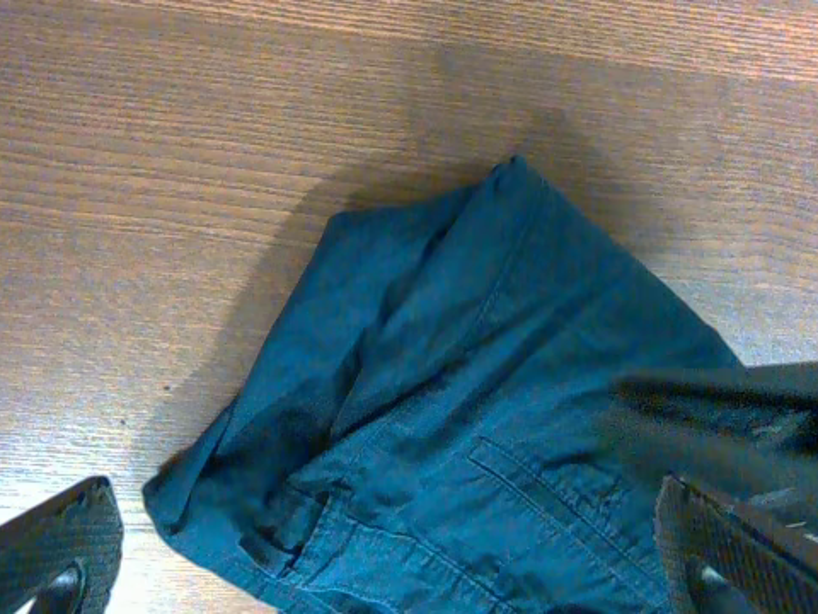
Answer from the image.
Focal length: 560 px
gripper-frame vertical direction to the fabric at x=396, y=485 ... Down.
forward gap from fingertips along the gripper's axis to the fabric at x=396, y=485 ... 0.133 meters.
